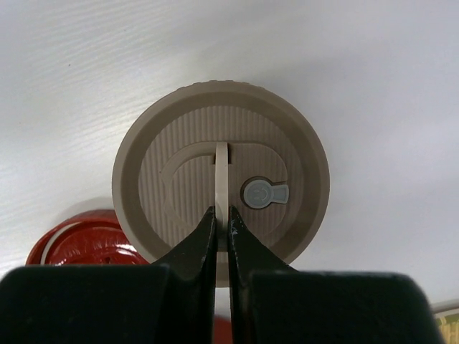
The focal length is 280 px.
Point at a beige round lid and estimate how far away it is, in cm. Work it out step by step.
Location: (163, 186)
Edges: (113, 170), (328, 172)
Size in the image = √((328 - 113)² + (172 - 170)²) = 215 px
True size ≈ 11.2 cm
Depth = focal length · true size / size in the image = 280 · 11.2 / 215 = 14.6 cm
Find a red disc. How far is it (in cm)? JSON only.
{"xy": [90, 238], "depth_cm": 20.9}
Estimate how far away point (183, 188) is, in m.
0.15
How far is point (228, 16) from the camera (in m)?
0.18
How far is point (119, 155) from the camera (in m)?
0.15
